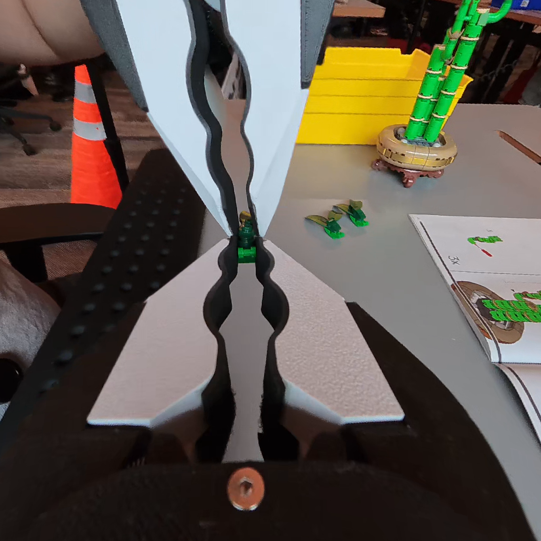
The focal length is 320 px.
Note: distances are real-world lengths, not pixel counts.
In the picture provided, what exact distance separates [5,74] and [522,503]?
8.877ft

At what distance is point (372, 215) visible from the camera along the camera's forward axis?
1.290 feet

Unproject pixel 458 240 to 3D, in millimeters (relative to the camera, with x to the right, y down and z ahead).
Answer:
(203, -34, 365)

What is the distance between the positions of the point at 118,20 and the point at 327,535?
0.154m

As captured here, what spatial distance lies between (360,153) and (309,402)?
0.513 meters

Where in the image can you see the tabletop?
(406, 339)

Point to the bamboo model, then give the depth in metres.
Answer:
(448,84), 0.380 metres

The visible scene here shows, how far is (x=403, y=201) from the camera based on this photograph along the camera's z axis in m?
0.419

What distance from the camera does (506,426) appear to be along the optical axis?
0.222 metres

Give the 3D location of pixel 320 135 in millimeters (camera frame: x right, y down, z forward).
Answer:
(77, -220, 520)

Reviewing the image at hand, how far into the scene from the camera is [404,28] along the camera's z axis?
148.69 inches

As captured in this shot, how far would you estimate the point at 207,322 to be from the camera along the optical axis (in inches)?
3.44

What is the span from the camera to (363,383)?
0.073 metres

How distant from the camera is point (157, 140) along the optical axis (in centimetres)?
217.0

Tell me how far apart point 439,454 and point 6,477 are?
0.077m

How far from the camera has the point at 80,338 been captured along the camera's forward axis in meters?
0.221
